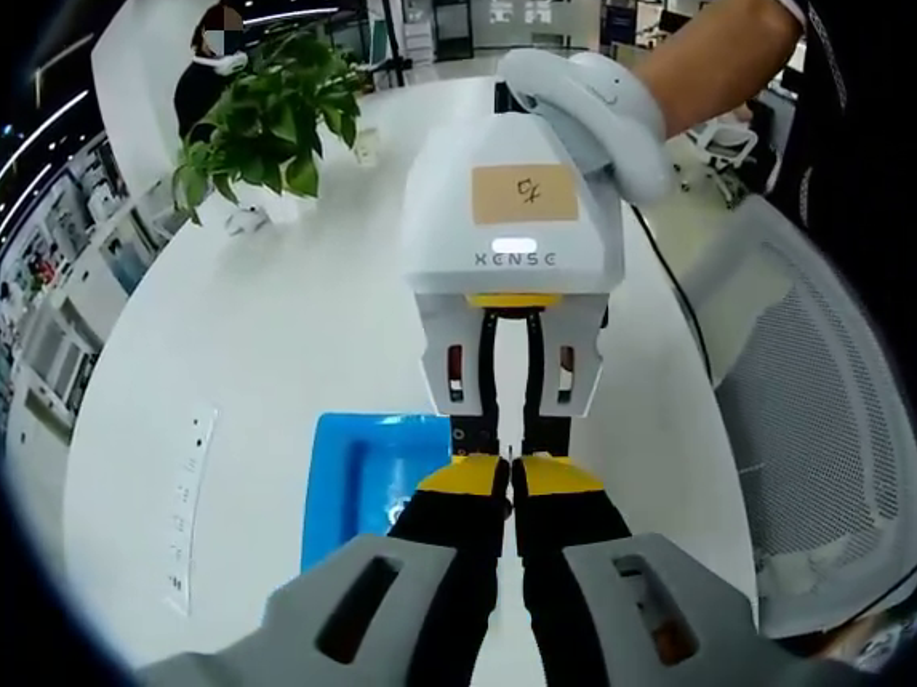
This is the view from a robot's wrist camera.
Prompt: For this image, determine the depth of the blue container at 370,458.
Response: 26.4 centimeters.

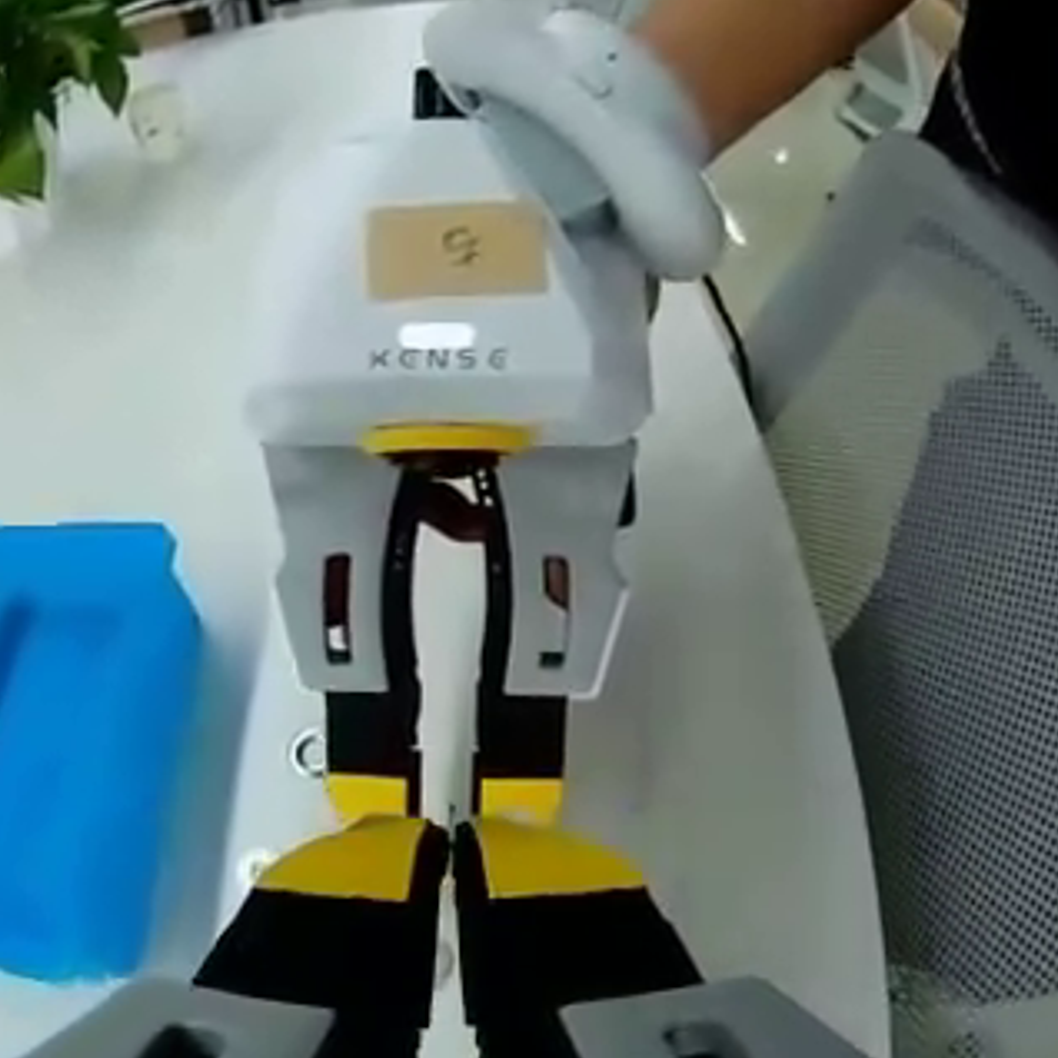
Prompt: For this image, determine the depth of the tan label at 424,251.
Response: 9.4 centimeters.

